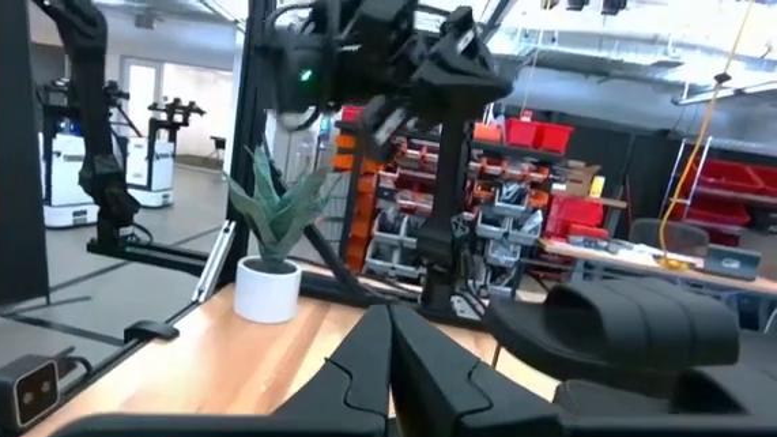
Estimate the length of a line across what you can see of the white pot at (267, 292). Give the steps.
Real size ≈ 8.9 cm
Edge pixels: (236, 286), (298, 294)
Size in pixels = √((298 − 236)² + (294 − 286)²) = 63 px
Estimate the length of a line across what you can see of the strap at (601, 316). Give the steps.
Real size ≈ 6.9 cm
Edge pixels: (558, 284), (647, 351)
Size in pixels = √((647 − 558)² + (351 − 284)²) = 111 px
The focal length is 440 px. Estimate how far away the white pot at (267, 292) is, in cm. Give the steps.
Depth = focal length × real size ÷ size in pixels = 440 × 8.9 ÷ 63 = 62.2 cm
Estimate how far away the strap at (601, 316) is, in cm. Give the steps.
Depth = focal length × real size ÷ size in pixels = 440 × 6.9 ÷ 111 = 27.4 cm
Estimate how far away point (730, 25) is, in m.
3.341
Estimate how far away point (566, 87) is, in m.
3.809
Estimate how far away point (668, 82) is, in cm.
357.7
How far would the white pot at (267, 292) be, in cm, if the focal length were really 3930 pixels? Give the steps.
Depth = focal length × real size ÷ size in pixels = 3930 × 8.9 ÷ 63 = 555.2 cm
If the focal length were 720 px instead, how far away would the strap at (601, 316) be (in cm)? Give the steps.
Depth = focal length × real size ÷ size in pixels = 720 × 6.9 ÷ 111 = 44.8 cm
